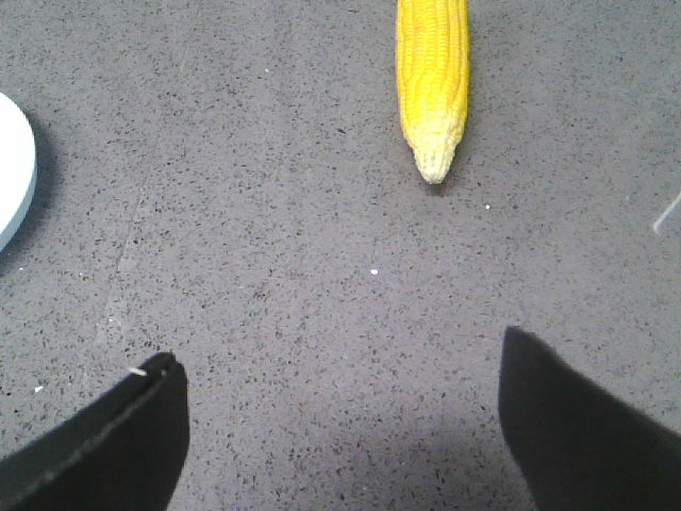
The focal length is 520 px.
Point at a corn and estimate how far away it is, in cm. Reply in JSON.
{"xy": [431, 53], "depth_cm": 33.7}
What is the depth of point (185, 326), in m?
0.287
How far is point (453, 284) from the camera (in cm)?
30.4
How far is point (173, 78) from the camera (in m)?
0.385
